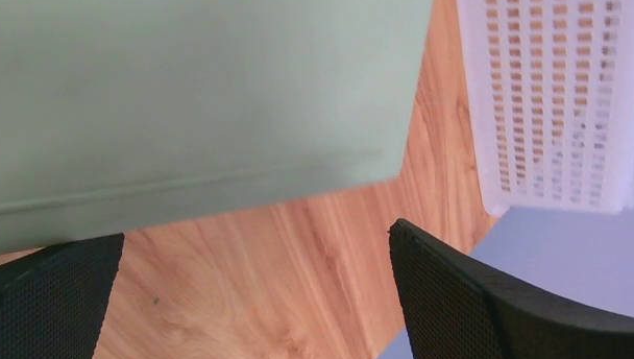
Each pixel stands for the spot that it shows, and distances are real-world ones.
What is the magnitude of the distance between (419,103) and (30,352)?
293 millimetres

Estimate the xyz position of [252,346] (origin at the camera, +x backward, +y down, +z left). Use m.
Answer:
(-0.297, 0.111, 0.043)

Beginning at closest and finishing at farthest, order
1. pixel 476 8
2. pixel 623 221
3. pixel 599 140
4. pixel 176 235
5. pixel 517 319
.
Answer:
pixel 517 319
pixel 176 235
pixel 476 8
pixel 599 140
pixel 623 221

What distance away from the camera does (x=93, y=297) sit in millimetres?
121

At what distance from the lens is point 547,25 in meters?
0.313

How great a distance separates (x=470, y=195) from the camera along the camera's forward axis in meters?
0.435

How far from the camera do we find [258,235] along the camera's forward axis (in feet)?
0.877

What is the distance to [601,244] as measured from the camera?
20.45 inches

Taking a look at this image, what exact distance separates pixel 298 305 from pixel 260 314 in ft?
0.111

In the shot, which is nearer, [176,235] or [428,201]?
[176,235]

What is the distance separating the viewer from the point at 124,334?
22.5 cm

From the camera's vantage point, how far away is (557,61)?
1.074ft

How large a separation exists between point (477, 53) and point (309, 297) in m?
0.222

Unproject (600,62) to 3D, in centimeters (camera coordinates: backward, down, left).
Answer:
(-31.5, -7.8, -18.7)

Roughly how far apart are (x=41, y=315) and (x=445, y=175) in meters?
0.346

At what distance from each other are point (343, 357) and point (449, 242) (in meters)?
0.149

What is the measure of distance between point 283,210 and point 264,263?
0.036 meters

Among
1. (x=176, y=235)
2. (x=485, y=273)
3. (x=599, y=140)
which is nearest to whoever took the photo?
(x=485, y=273)

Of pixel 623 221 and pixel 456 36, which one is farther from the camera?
pixel 623 221

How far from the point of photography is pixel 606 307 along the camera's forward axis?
1.538 feet

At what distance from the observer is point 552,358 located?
2.65 inches

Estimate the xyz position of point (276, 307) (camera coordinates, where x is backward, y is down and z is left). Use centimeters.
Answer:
(-30.0, 8.5, 2.8)

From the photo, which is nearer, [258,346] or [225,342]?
[225,342]
